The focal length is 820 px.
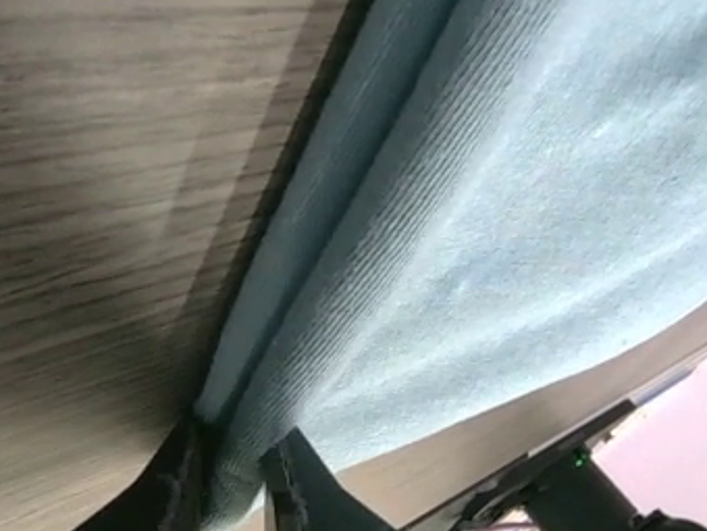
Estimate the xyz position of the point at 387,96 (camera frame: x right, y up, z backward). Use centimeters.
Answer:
(0.4, 2.0, -9.9)

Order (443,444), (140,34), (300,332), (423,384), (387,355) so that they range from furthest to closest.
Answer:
(443,444)
(423,384)
(387,355)
(300,332)
(140,34)

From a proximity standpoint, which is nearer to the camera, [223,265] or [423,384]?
[223,265]

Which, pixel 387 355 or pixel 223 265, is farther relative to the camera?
pixel 387 355

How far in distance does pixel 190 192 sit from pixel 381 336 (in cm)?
6.1

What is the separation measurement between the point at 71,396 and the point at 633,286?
0.150 meters

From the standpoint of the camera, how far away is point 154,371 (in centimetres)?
12.4

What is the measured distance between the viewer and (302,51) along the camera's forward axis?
91 millimetres

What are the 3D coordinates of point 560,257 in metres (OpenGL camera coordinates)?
(0.042, 0.001, -0.173)

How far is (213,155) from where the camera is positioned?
0.093 meters

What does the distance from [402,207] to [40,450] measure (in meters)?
0.065

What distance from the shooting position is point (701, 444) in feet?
2.828

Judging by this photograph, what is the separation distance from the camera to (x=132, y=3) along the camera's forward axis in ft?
0.231

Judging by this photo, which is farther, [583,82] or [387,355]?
[387,355]

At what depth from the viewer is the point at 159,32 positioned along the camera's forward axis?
75 millimetres

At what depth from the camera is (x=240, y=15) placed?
80mm

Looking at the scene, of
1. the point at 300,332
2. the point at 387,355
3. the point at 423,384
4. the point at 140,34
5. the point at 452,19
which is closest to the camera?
the point at 140,34

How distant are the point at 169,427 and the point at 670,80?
0.105 m

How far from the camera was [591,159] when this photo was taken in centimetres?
15.2

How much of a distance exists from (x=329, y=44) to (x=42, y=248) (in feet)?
0.127

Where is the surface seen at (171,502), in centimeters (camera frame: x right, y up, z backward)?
(-2.2, -2.9, -9.6)

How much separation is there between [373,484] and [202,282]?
0.646ft

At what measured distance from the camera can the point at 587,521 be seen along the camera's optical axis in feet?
1.879
